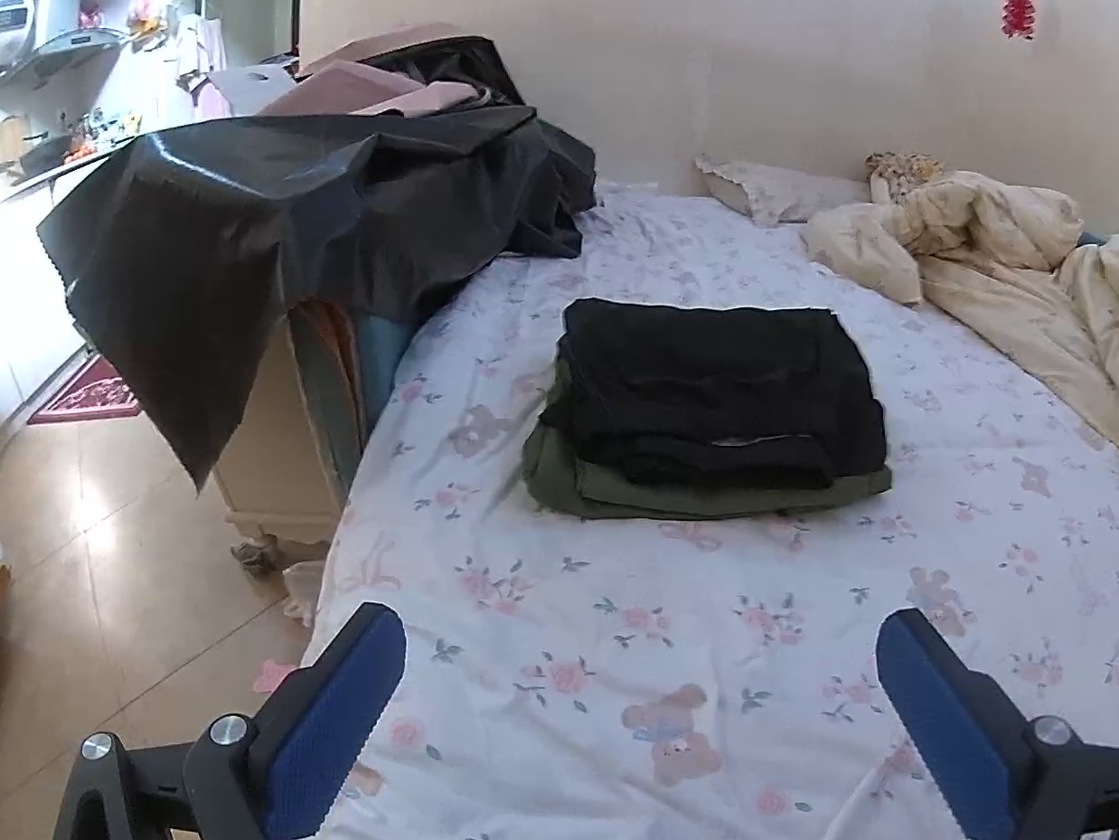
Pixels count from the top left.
What is the distance between the camera and the bed at (636,776) (cm)? Digits only.
=> 27.1
How long is the black pants at (718,396) at its longest point (cm)? Digits only.
=> 27.7
How far does the bed at (636,776) sit from the black pants at (718,396) (cm)? Digits only.
=> 31.0
